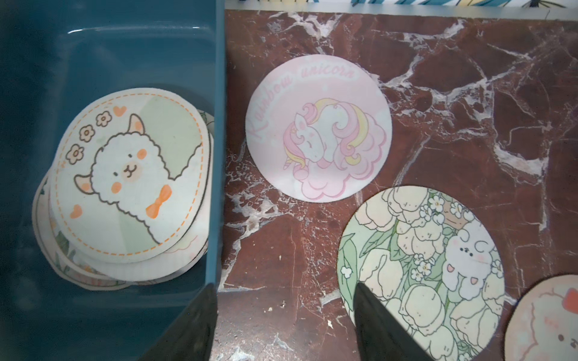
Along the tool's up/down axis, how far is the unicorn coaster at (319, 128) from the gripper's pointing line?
Jog 0.026 m up.
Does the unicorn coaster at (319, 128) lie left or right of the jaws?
Right!
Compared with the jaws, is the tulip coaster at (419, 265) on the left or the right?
From what I can see, right.
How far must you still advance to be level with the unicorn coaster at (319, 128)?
0.190 m.
